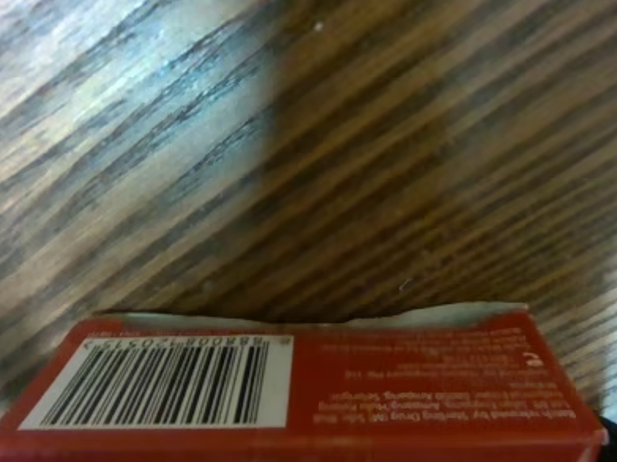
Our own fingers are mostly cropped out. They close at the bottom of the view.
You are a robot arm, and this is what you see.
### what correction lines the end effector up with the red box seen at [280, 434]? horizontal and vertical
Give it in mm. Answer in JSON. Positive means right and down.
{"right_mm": -4, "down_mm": -28}

